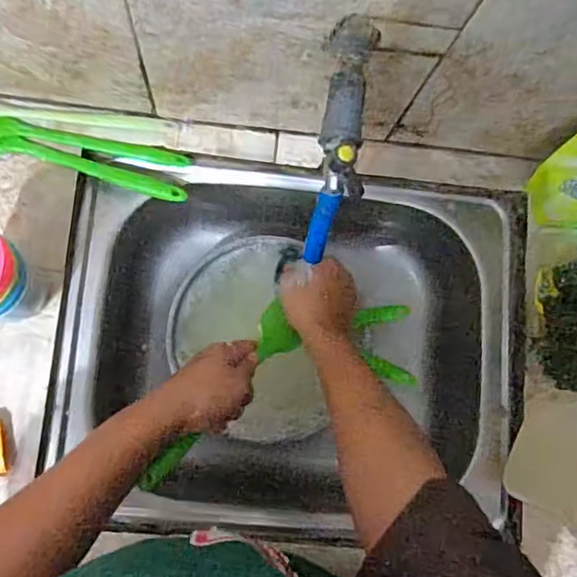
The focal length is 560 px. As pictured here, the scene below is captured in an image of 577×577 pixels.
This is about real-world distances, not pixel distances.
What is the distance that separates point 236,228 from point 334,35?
31.9 cm

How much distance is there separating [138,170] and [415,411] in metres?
0.432

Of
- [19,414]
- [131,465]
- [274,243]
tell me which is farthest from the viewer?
[274,243]

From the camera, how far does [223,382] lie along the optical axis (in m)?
0.489

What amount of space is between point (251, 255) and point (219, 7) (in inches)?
12.56

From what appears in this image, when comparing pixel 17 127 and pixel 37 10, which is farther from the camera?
pixel 17 127

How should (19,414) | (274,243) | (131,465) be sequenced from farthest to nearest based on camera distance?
(274,243), (19,414), (131,465)

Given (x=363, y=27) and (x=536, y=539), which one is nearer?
(x=363, y=27)

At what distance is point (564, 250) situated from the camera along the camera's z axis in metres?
0.637

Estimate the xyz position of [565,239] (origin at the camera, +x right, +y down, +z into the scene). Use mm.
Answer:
(302, -54, 629)

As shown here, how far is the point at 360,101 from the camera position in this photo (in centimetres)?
43.4

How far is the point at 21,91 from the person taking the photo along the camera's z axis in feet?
1.869

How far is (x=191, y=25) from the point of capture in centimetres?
44.4

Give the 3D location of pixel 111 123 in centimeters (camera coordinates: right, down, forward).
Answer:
(-19.0, -17.7, 60.0)

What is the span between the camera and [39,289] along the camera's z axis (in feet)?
1.868

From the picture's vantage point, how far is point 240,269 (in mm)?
688

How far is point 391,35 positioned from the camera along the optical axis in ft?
1.446

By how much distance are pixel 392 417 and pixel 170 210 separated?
38.5 cm

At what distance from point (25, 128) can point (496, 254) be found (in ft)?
1.755

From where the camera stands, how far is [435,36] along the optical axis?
1.449 feet

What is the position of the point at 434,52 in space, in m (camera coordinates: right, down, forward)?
(0.116, -0.190, 0.462)

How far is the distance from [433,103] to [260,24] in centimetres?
19.0
